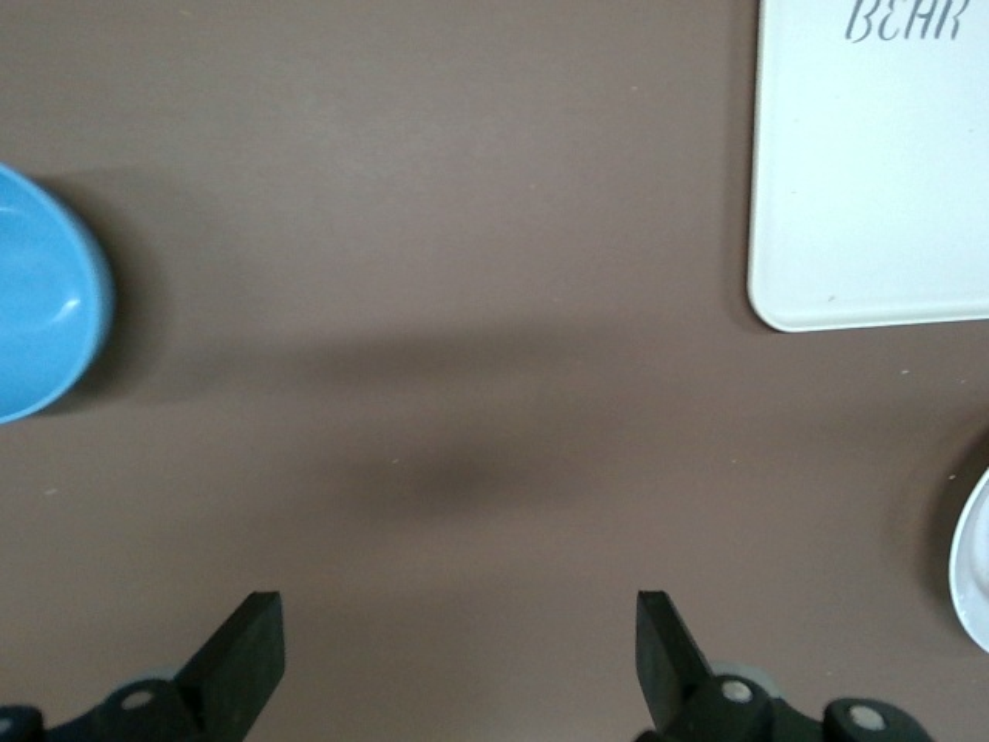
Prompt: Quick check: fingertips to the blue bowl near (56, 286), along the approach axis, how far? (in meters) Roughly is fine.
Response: The blue bowl near (56, 286) is 0.17 meters ahead.

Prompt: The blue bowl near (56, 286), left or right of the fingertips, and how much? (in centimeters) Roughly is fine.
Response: 23 centimeters to the left, more or less.

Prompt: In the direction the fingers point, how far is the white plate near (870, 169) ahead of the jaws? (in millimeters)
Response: Still 240 millimeters.

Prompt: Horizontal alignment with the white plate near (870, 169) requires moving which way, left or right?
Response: It's right for the white plate near (870, 169).

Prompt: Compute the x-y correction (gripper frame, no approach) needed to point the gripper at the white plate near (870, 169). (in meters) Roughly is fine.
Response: You'd move 0.25 meters to the right and 0.18 meters up.

